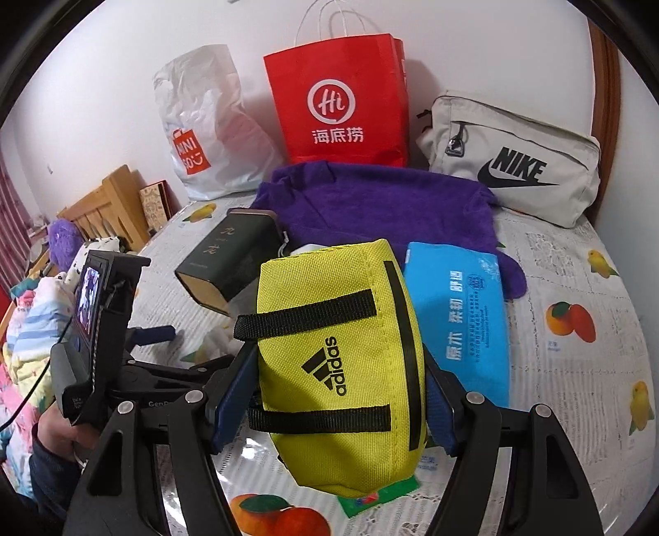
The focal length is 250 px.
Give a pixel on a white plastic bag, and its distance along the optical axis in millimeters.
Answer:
[206,123], 343 millimeters

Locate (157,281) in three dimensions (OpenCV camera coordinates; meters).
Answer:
(-0.285, 0.002, 0.335)

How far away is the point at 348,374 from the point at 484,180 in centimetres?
38.5

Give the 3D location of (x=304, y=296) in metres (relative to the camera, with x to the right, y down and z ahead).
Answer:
(-0.012, 0.007, 0.105)

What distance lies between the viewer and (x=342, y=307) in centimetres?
10.1

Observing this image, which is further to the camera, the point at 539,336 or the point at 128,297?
the point at 539,336

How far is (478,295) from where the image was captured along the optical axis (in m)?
0.169

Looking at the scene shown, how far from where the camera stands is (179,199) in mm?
750

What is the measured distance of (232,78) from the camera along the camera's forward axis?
326mm

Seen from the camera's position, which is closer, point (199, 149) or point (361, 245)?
point (361, 245)

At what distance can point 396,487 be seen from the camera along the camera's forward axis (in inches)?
5.11

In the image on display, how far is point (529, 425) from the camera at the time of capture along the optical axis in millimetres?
55

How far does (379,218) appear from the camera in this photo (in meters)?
0.348

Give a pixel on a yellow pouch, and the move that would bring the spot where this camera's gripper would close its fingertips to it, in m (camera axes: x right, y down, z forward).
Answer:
(337,363), offset (0.000, -0.003, -0.030)

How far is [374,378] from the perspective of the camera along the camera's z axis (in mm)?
92

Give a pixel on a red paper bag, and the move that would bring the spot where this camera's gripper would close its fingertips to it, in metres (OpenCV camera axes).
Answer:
[336, 103], offset (0.001, -0.331, 0.220)

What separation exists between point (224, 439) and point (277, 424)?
37 millimetres

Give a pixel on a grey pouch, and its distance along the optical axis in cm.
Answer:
(515, 165), 28.8 cm

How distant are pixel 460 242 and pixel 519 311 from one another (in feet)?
0.360

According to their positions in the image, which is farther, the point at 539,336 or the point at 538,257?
the point at 538,257

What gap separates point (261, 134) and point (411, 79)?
1.060 ft
